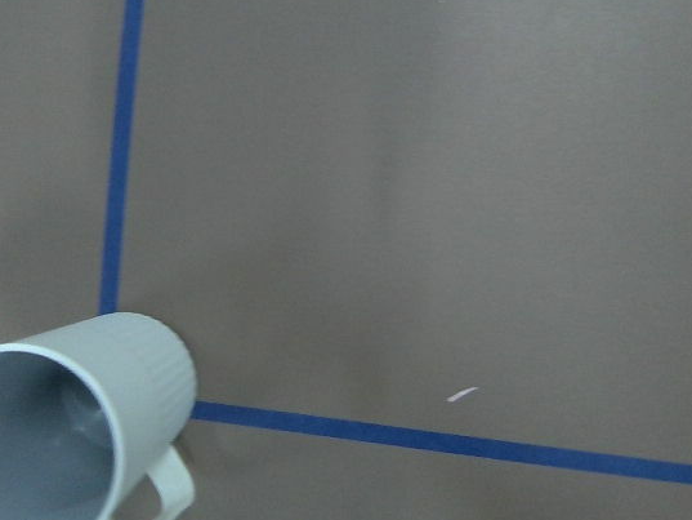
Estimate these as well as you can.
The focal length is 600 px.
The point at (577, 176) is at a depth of 297 millimetres.
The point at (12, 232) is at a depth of 316 millimetres.
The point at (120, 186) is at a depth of 310 millimetres.
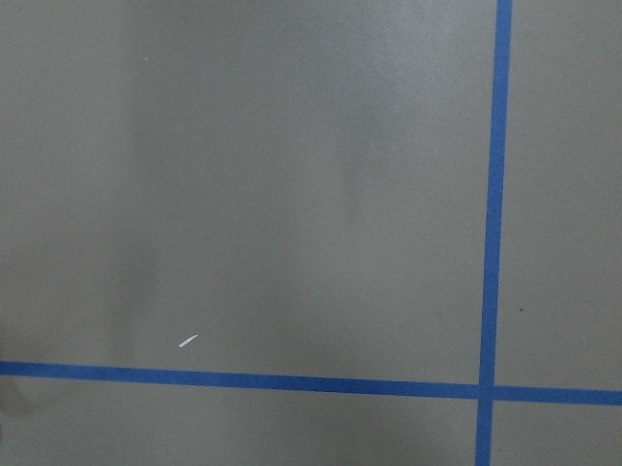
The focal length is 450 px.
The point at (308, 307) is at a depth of 309 millimetres.
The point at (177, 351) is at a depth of 314 millimetres.
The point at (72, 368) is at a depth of 318 millimetres.
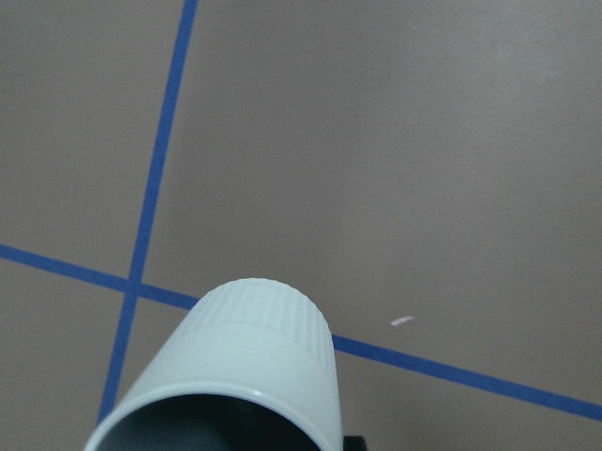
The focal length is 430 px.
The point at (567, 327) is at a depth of 283 millimetres.
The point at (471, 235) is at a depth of 290 millimetres.
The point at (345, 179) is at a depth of 298 millimetres.
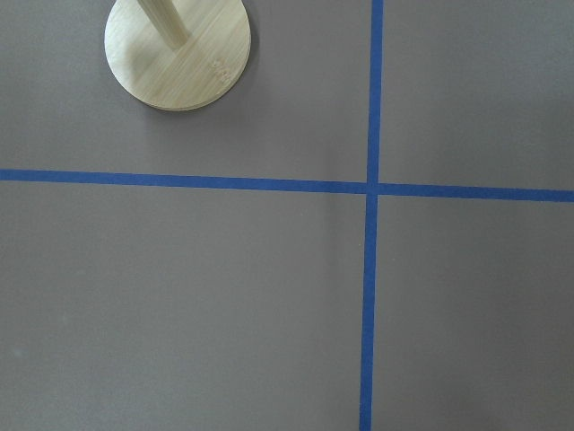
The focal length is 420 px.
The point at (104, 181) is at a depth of 369 millimetres.
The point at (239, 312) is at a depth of 360 millimetres.
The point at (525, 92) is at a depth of 361 millimetres.
